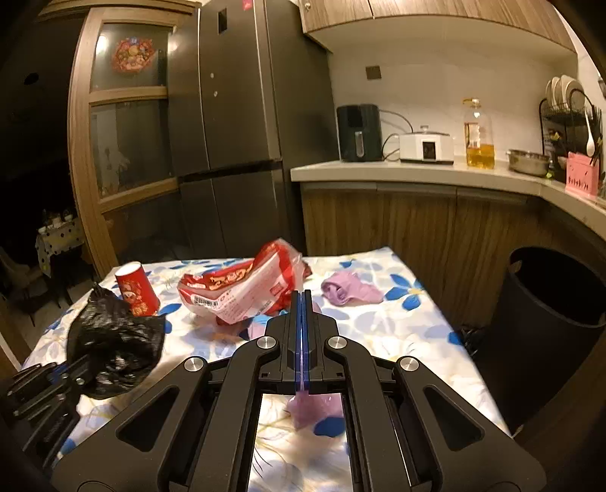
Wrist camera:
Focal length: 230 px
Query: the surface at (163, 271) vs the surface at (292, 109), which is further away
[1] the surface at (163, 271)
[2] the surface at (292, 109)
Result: [2] the surface at (292, 109)
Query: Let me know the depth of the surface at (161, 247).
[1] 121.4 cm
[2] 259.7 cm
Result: [1] 121.4 cm
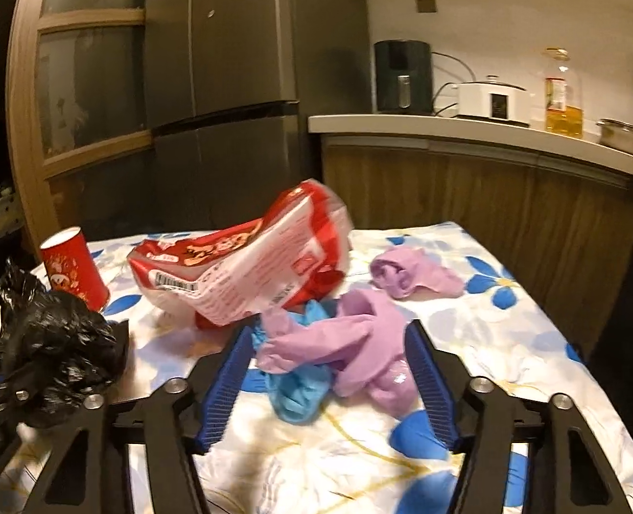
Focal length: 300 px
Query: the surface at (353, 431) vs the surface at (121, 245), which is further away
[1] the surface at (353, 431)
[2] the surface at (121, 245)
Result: [2] the surface at (121, 245)
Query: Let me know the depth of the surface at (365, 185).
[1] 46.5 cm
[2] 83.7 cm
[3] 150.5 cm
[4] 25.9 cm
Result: [2] 83.7 cm
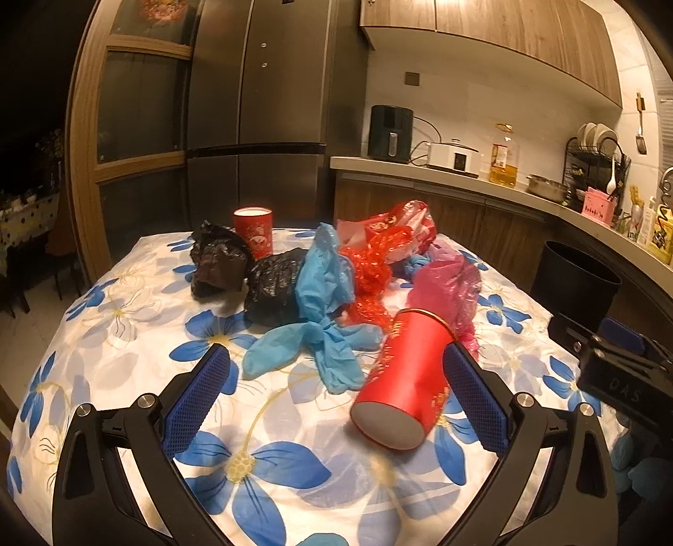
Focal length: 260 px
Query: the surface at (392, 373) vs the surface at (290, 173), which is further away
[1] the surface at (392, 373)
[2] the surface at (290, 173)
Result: [2] the surface at (290, 173)
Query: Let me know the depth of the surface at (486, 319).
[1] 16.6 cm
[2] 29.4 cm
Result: [2] 29.4 cm
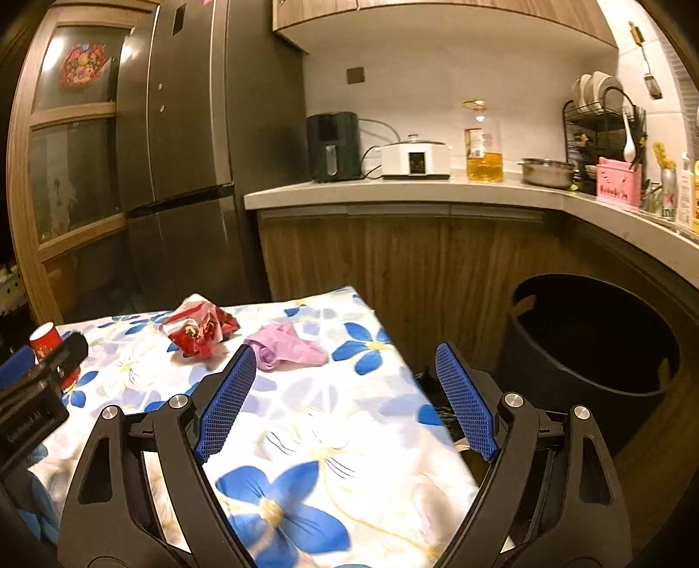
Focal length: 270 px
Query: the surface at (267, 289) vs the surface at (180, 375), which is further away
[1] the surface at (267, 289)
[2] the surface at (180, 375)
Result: [1] the surface at (267, 289)
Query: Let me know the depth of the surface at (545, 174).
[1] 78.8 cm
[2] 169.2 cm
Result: [1] 78.8 cm
